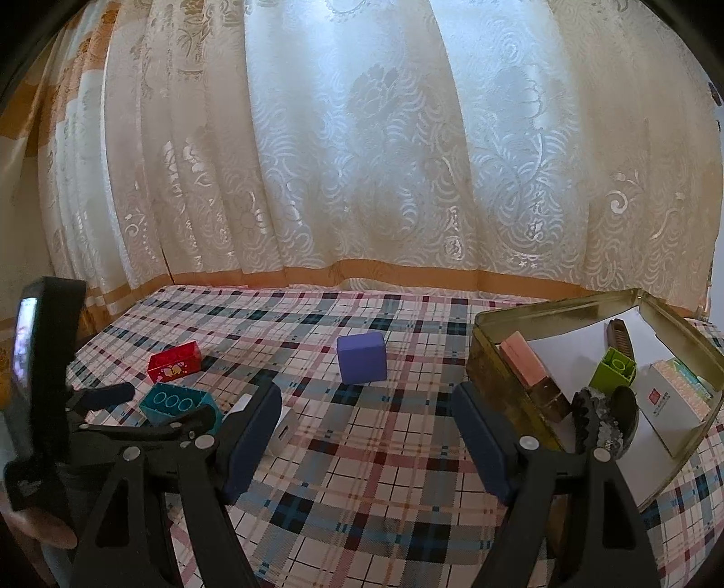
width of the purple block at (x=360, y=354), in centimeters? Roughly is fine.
Around 4 centimeters.
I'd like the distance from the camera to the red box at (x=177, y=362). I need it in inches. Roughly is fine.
Around 9 inches.
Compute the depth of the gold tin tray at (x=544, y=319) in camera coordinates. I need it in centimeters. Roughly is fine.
Around 23 centimeters.
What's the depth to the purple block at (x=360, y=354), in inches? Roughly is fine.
Around 9 inches.
